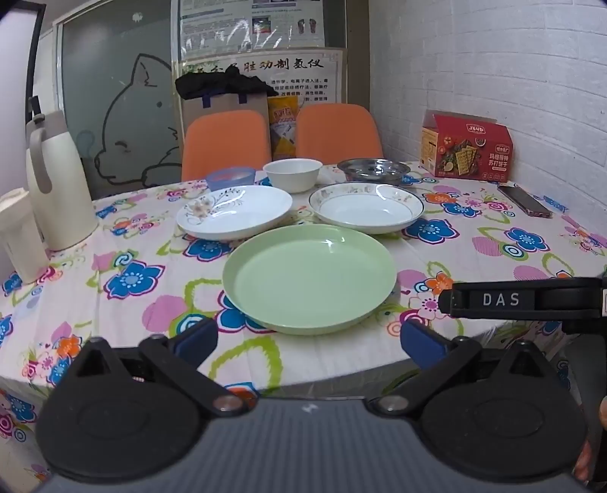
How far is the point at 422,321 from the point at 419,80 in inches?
42.26

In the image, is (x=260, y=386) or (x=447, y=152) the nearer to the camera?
(x=260, y=386)

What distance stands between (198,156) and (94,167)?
1.00m

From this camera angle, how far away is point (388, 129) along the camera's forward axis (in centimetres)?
129.2

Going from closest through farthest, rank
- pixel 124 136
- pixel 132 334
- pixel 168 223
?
pixel 132 334 → pixel 168 223 → pixel 124 136

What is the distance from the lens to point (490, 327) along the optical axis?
0.22 m

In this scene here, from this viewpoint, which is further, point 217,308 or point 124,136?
point 124,136

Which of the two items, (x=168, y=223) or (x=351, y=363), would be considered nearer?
(x=351, y=363)

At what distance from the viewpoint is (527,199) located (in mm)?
488

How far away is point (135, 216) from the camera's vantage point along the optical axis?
1.562 ft

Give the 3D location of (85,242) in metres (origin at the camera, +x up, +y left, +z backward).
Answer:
(0.017, 0.416, -0.392)

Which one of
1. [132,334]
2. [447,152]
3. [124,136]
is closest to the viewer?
[132,334]

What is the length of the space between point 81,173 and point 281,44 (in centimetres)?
128.5

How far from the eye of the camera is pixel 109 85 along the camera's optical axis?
3.622ft

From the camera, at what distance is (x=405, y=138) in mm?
1149

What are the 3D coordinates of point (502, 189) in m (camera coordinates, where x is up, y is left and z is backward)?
(0.147, -0.441, -0.542)

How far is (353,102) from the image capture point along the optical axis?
56.94 inches

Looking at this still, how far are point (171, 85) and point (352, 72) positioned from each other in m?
1.01

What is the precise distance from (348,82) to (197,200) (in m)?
1.33

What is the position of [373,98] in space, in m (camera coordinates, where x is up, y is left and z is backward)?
(0.855, -0.336, -1.388)

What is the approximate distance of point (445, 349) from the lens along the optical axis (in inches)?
3.66

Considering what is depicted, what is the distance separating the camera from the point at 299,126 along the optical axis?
104.7cm

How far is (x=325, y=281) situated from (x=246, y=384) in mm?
141
